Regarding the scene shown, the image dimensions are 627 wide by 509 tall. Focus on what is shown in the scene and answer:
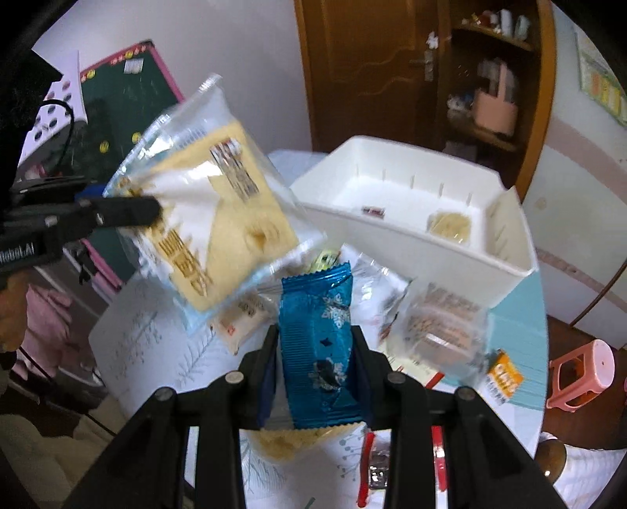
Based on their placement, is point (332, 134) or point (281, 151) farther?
point (332, 134)

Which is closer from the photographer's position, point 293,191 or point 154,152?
point 154,152

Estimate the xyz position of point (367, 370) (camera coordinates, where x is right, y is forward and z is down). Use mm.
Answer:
(20, 82, 37)

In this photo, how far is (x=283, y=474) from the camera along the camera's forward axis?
0.521 feet

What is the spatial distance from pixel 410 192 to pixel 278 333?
40.4cm

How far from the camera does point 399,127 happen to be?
1195 mm

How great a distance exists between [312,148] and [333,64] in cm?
67.1

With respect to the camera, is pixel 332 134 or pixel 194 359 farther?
pixel 332 134

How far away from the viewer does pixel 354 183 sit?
0.441 m

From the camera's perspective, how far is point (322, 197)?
0.364 metres

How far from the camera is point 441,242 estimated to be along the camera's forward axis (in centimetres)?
21.1

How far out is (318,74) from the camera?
115.3cm

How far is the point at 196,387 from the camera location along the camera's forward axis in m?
0.220

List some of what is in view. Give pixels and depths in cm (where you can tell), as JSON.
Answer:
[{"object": "small dark sweet", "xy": [373, 212]}, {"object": "blue foil snack packet", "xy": [319, 349], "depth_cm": 9.5}, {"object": "wooden door", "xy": [365, 71], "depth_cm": 101.0}, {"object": "orange packet", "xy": [505, 376], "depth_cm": 17.0}, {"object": "white plastic bin", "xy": [505, 251], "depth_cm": 25.5}, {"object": "small yellow cracker pack", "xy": [449, 227], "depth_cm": 30.4}]

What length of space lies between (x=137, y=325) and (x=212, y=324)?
142 millimetres

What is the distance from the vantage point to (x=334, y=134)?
1.452 metres

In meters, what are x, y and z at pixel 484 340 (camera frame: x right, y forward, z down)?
(0.166, 0.183, 0.069)

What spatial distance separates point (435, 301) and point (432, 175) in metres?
0.277
